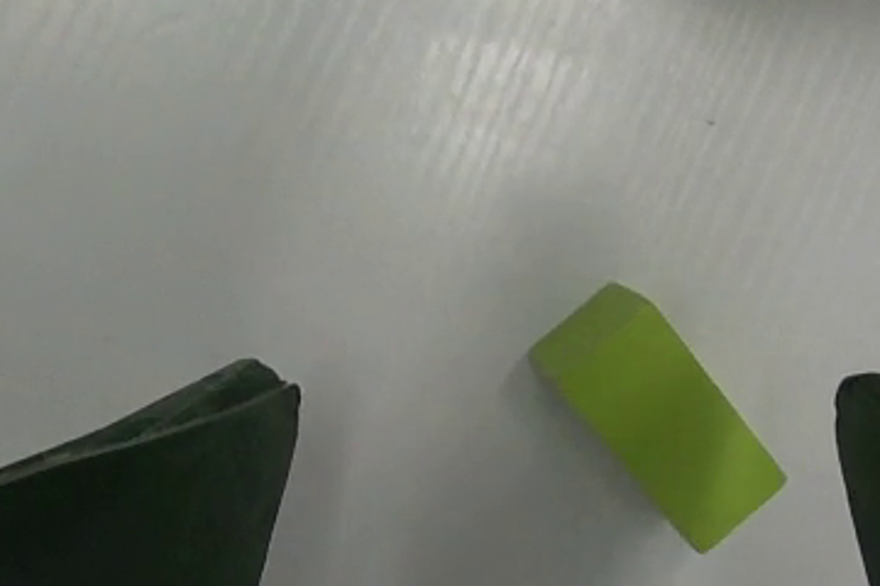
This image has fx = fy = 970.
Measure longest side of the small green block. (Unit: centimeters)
About 5.6 centimetres
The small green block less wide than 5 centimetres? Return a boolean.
True
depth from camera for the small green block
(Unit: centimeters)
About 19.3 centimetres
